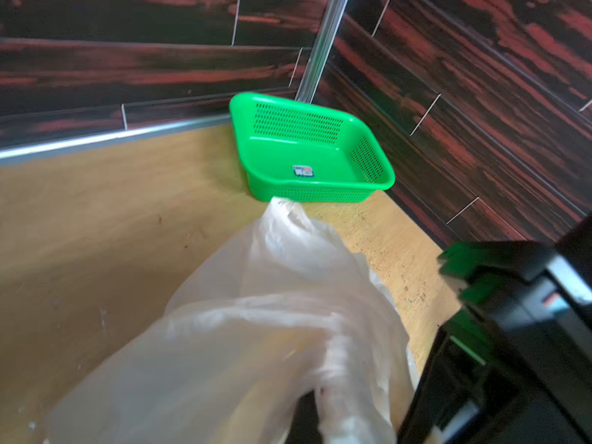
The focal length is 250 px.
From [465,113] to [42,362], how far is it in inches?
31.89

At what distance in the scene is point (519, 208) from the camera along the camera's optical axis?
52.6cm

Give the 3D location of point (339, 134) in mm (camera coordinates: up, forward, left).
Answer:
(234, 702, -129)

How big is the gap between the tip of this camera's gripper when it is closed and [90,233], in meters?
0.441

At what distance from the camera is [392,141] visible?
2.238 ft

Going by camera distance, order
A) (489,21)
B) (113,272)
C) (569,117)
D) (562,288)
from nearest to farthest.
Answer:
1. (562,288)
2. (113,272)
3. (569,117)
4. (489,21)

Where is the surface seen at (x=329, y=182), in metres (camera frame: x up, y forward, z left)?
(0.074, 0.497, -0.071)

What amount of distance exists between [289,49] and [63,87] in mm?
481

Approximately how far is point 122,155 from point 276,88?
439 mm

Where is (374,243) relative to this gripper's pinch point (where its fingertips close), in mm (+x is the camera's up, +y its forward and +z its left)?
(3, 486, -183)

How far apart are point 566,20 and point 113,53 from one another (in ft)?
2.526

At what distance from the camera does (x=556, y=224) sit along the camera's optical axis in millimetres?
488

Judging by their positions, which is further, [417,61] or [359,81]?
[359,81]

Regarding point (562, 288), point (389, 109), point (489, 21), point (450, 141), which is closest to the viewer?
point (562, 288)

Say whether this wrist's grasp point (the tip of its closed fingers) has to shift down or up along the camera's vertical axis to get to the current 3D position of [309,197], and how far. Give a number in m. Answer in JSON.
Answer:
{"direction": "up", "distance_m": 0.103}

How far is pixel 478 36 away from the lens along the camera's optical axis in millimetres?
480

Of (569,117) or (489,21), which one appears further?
(489,21)

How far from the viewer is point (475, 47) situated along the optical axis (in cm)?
48.9

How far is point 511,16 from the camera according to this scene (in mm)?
439

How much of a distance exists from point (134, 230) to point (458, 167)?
2.290 ft

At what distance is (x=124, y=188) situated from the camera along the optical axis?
46.1 centimetres

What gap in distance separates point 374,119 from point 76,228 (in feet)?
2.250

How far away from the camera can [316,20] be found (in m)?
0.661

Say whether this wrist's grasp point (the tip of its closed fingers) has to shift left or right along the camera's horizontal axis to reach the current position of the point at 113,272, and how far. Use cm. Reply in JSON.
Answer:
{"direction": "left", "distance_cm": 26.8}

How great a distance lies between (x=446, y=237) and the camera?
2.191 feet

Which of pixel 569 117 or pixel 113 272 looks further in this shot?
pixel 569 117

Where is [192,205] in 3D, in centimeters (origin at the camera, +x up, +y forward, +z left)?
(2.8, 48.4, 18.9)
